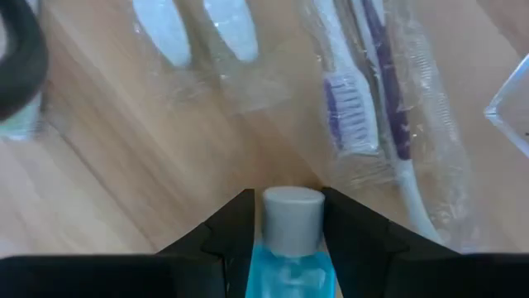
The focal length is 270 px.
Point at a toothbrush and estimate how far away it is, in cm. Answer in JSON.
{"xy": [157, 12], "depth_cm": 9.8}
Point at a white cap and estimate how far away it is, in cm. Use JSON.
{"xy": [293, 203], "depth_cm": 9.0}
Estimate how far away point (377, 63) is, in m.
0.10
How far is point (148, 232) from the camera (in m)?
0.12
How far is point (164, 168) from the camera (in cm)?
11.6
